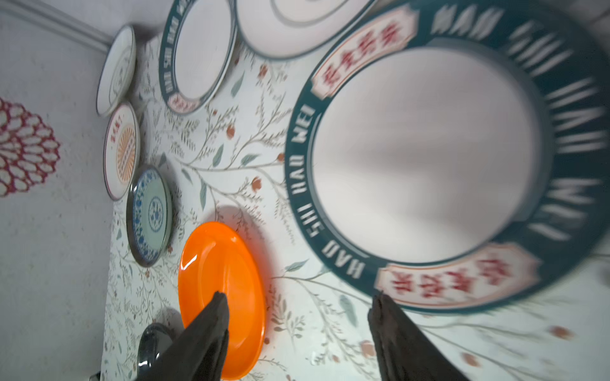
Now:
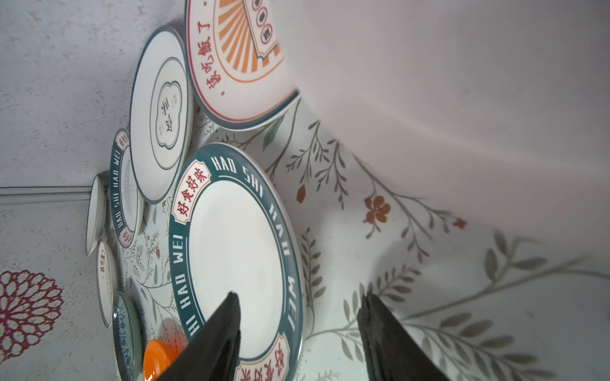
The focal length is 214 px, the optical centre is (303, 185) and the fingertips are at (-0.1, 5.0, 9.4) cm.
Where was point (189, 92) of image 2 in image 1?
out of view
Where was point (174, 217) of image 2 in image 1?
[311, 86]
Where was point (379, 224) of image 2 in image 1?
out of view
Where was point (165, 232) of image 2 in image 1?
[255, 108]
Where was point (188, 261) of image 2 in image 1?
[311, 144]
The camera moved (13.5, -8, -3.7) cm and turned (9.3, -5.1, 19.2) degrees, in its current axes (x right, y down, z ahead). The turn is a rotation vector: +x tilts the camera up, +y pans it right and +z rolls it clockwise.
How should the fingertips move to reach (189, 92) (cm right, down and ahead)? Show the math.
Same point in image 1: out of view, so can't triangulate
Depth ≈ 20.7 cm
Right of the camera ≈ -11.1 cm
Down from the camera ≈ -8.5 cm
From the fingertips = (right, down, depth) - fingertips = (-11.1, -8.5, 20.7) - (-0.1, 5.0, 9.4) = (-11.0, -13.5, 11.3) cm
Would the fingertips close on that exact spot? no
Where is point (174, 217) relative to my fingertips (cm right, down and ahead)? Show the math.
Same point in image 1: (311, 86)
Lens distortion: small
Corrected for the turn = (311, 86) rotated by (-9.3, 5.1, -19.2) degrees = (303, 125)
Disparity in x = 303 - 174 = 129 px
Pixels from centre = 303 - 303 = 0 px
Depth = (focal length · move right - pixels from centre · move ahead) / disparity = (214 · 13.5 - 0 · (-3.7)) / 129 = (2889 - 0) / 129 = 2889 / 129 = 22.4 cm
Right of the camera ≈ -13.6 cm
Down from the camera ≈ 3.2 cm
From the fingertips = (right, down, depth) - fingertips = (-13.6, 3.2, 22.4) - (-0.1, 5.0, 9.4) = (-13.5, -1.8, 13.0) cm
Would the fingertips close on that exact spot? no
